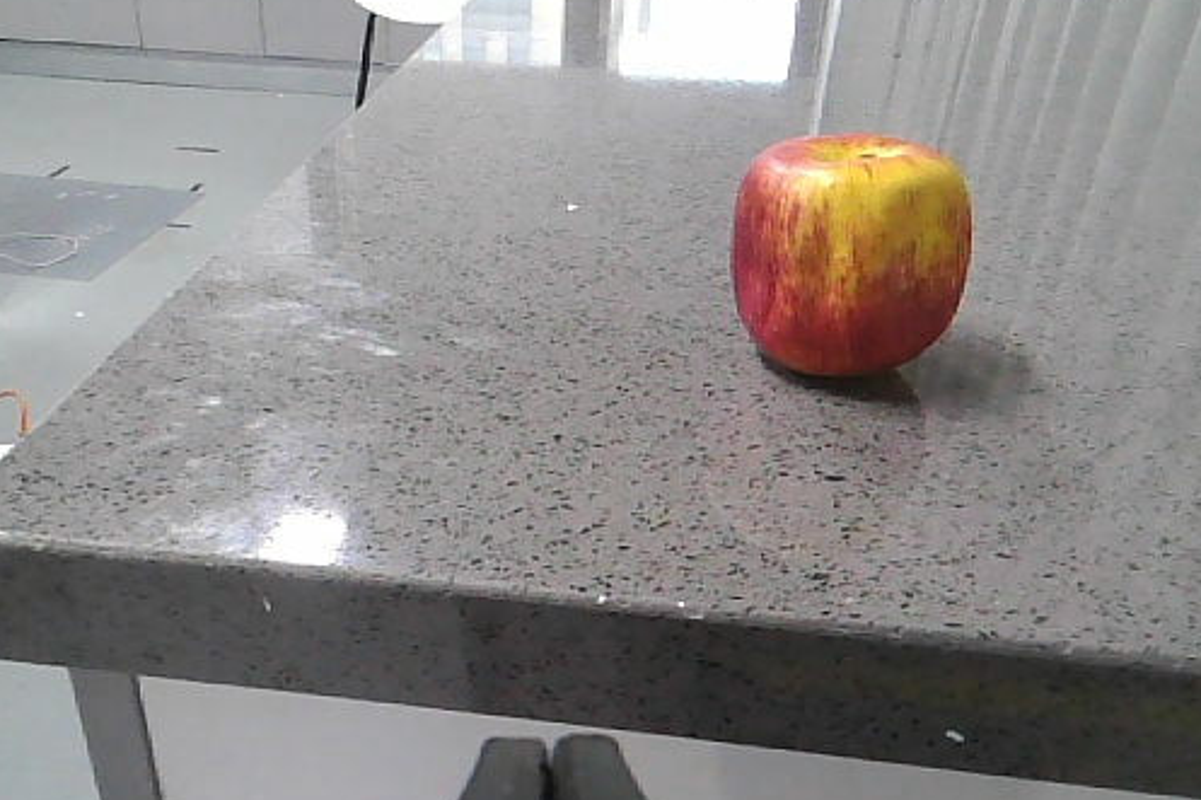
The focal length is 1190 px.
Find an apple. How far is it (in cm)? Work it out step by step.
Location: (849, 221)
Endpoints: (851, 134), (851, 375)
Apparent size = 375 - 134 = 241 px
Physical size: about 7.5 cm
Depth = focal length * physical size / apparent size = 1190 * 7.5 / 241 = 37.0 cm
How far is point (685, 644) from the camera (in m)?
0.274
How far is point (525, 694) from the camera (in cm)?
28.7
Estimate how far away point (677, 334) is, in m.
0.400
